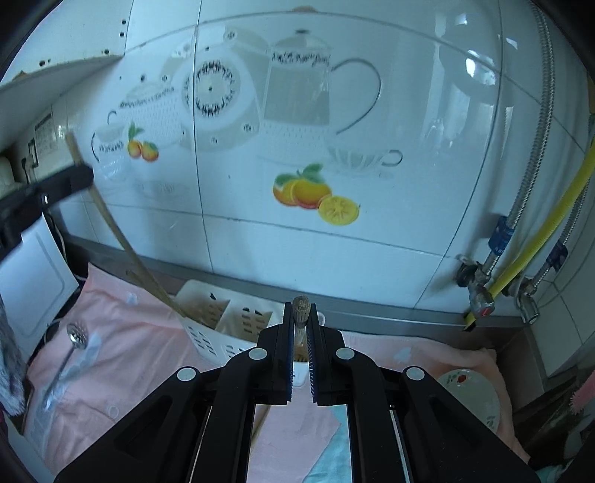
Input: Which is at less depth: the spot at (x=462, y=167) or the spot at (x=136, y=357)?
a. the spot at (x=462, y=167) b. the spot at (x=136, y=357)
Output: a. the spot at (x=462, y=167)
Input: Which of the spot at (x=256, y=210) and the spot at (x=302, y=292) is at the greater distance from the camera?
a. the spot at (x=302, y=292) b. the spot at (x=256, y=210)
Output: a. the spot at (x=302, y=292)
Input: Please report the distance between the lens and the spot at (x=436, y=117).
a. 166 millimetres b. 101 millimetres
Output: a. 166 millimetres
Input: Distance between the spot at (x=462, y=167) and the spot at (x=147, y=219) please
a. 442 millimetres b. 827 millimetres c. 237 millimetres d. 127 millimetres
Output: a. 442 millimetres
Input: i need the depth for the spot at (x=448, y=293)
a. 449 millimetres b. 676 millimetres c. 298 millimetres
Output: c. 298 millimetres
Input: Could you estimate how far the spot at (x=147, y=219) is from the camera?
a. 534 millimetres b. 912 millimetres c. 313 millimetres
Output: c. 313 millimetres
